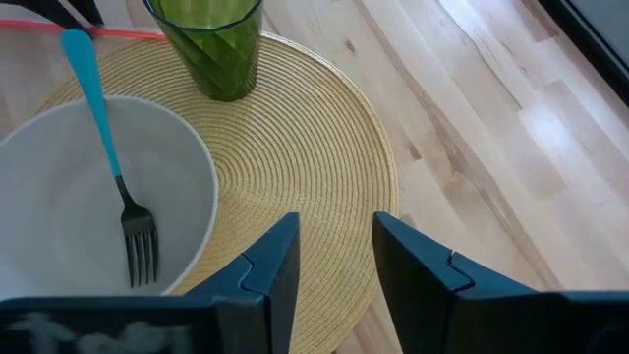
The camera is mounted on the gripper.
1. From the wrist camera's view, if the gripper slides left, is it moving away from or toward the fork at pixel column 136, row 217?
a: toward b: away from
a
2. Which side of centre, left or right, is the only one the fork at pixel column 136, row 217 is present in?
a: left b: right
a
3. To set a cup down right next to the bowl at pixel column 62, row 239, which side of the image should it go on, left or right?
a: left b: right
a
